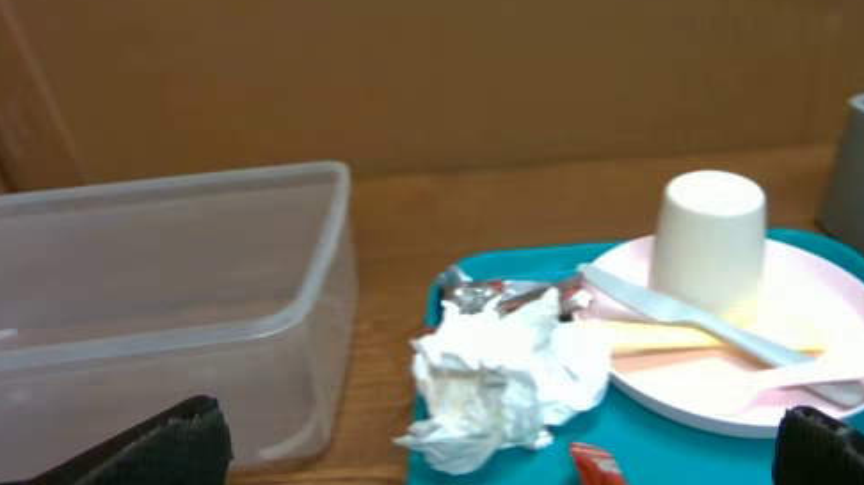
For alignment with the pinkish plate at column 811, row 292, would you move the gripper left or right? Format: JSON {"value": "right"}
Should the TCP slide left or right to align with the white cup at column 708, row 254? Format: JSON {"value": "right"}
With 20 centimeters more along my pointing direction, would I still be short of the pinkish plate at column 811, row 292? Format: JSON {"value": true}
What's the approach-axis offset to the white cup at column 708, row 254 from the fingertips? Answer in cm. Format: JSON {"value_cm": 22.3}
